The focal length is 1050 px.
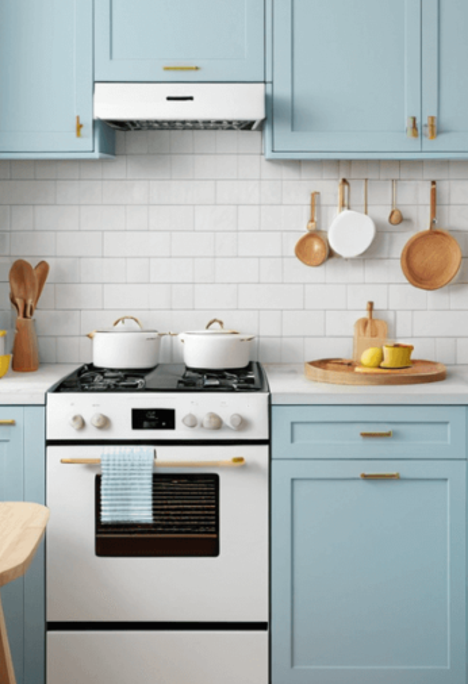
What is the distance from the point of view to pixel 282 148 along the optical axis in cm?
331

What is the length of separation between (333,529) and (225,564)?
12.9 inches

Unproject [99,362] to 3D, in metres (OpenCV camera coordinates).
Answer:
(-0.43, 0.06, 3.40)

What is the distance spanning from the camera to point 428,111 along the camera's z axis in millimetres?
3292

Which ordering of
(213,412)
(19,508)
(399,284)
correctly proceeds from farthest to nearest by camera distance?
(399,284)
(213,412)
(19,508)

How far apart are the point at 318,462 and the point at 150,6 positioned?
151 centimetres

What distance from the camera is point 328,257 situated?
11.9 ft

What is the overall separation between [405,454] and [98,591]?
0.96m

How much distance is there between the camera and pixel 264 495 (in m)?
3.10

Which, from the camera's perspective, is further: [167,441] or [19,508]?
[167,441]

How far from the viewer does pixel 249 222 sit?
3.64 m

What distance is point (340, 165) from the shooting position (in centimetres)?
359

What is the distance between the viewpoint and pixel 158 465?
307 centimetres

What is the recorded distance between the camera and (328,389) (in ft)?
10.3

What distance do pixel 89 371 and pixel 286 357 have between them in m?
0.69

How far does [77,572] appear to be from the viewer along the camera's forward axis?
3.11 metres

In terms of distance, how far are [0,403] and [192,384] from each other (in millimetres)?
557

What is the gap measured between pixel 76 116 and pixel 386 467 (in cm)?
145

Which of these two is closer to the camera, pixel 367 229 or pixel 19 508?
pixel 19 508

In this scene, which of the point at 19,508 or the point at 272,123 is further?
the point at 272,123

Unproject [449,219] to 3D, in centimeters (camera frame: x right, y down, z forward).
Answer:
(75, -42, 362)

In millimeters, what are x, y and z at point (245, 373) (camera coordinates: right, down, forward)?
(37, 97, 3352)

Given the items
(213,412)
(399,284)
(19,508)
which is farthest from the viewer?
(399,284)
